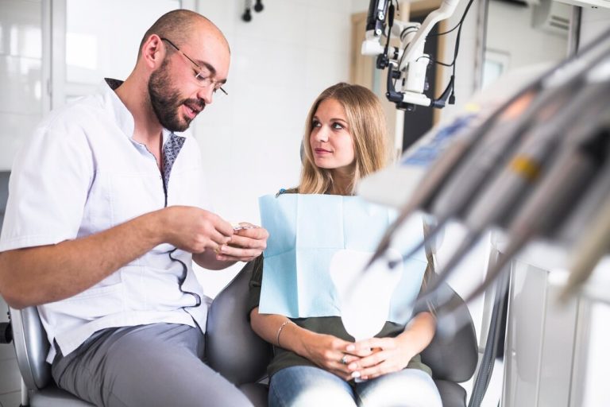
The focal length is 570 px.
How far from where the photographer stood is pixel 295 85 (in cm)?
410

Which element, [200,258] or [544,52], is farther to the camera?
[544,52]

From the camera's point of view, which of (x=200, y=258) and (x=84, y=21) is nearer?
(x=200, y=258)

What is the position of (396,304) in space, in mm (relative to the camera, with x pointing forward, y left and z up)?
(1459, -233, -255)

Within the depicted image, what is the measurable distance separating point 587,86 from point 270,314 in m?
1.15

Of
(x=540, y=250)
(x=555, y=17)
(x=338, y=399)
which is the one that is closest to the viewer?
(x=540, y=250)

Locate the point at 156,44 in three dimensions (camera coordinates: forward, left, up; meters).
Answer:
(1.52, 0.39, 0.42)

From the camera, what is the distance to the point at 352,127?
5.67ft

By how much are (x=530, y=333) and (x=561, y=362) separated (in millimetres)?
91

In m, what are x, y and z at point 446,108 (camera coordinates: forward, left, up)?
(3.56, -0.88, 0.59)

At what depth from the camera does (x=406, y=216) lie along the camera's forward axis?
15.4 inches

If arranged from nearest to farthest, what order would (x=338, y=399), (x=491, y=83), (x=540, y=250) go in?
1. (x=540, y=250)
2. (x=491, y=83)
3. (x=338, y=399)

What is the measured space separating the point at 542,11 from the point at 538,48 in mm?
182

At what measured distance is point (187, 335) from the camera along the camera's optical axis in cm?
137

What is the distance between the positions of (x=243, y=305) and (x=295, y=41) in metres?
2.96

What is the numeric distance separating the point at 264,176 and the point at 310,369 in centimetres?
279

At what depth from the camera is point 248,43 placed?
3.85 m

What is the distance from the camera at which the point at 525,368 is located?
1160 mm

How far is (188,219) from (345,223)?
480mm

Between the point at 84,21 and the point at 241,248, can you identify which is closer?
the point at 241,248

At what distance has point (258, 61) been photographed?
3.91m

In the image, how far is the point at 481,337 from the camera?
1540 mm

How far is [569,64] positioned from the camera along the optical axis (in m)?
0.42
